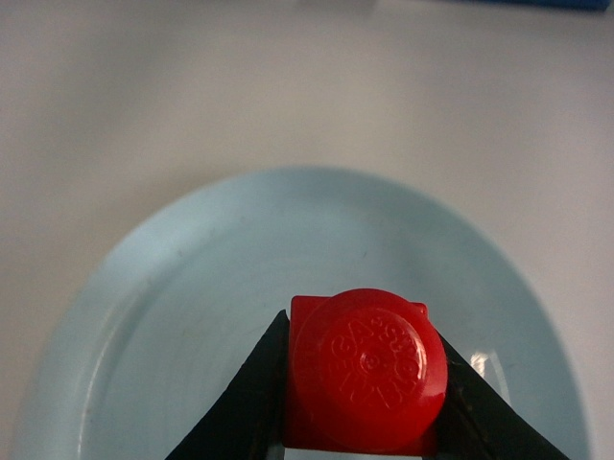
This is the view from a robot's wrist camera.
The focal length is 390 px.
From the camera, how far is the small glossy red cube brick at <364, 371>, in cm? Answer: 6.8
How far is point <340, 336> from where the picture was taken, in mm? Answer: 71
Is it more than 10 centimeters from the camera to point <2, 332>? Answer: Yes
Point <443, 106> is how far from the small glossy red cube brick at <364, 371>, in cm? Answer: 20.6
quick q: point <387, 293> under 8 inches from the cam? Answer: Yes
